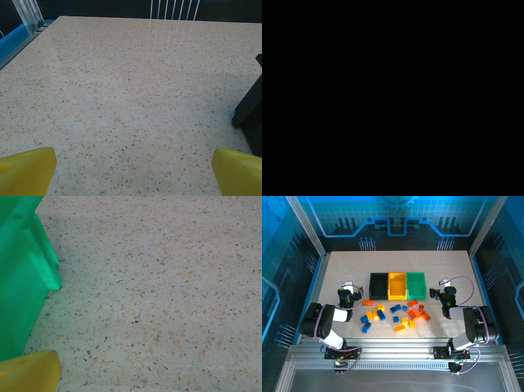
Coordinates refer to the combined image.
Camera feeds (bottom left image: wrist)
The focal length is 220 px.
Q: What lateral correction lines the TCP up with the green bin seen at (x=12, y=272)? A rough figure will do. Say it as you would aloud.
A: left: ninety-seven millimetres
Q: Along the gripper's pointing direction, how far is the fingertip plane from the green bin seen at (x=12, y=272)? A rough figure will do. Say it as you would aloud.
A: fifty-five millimetres
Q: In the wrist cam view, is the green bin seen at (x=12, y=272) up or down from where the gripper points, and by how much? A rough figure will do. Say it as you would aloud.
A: up: sixteen millimetres
